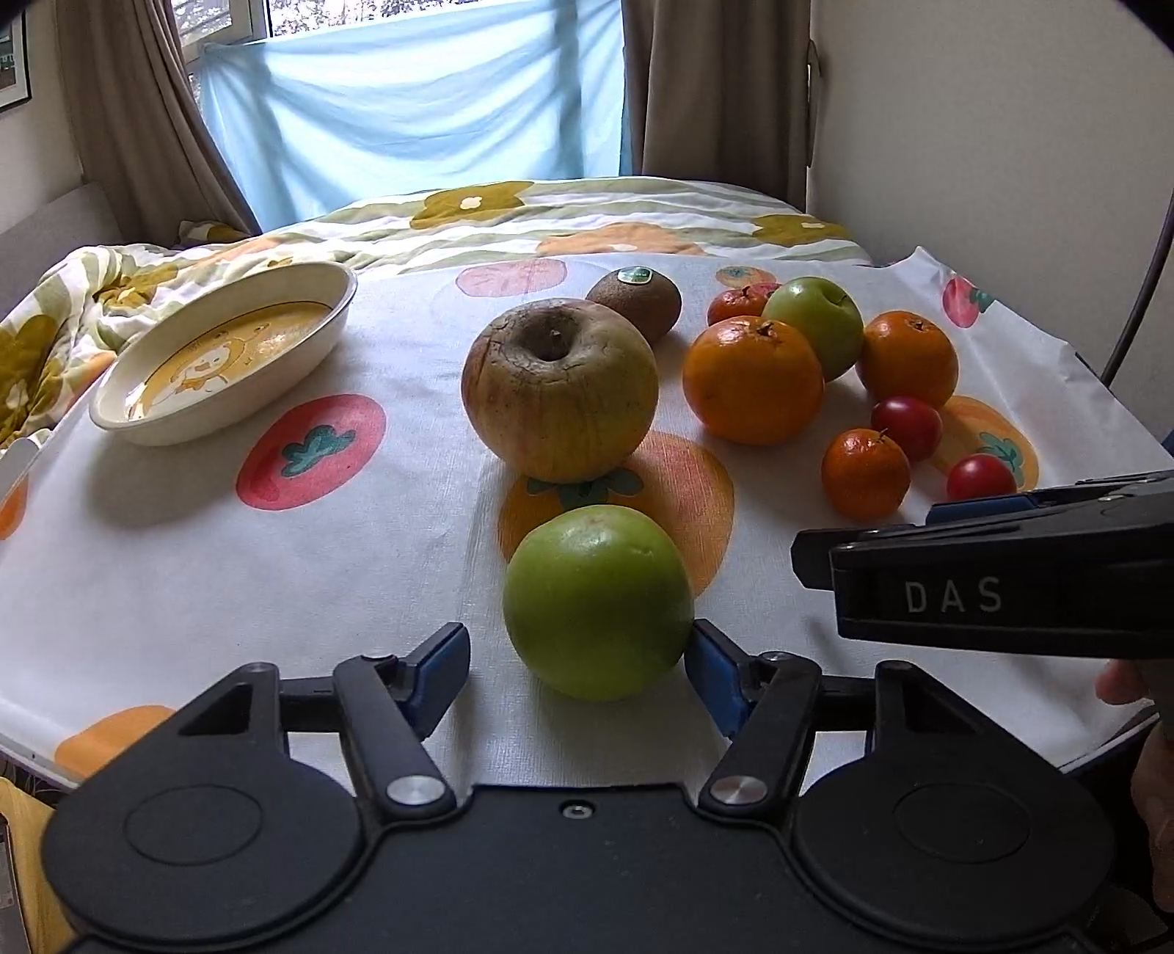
How far does the round green apple at (596, 601) lie from the point of view of this shot?
Options: 12.0cm | 26.3cm | 5.5cm
12.0cm
I'd like to know the width of the round green apple at (596, 601).
Options: 14.1cm | 6.7cm | 4.6cm | 9.7cm
4.6cm
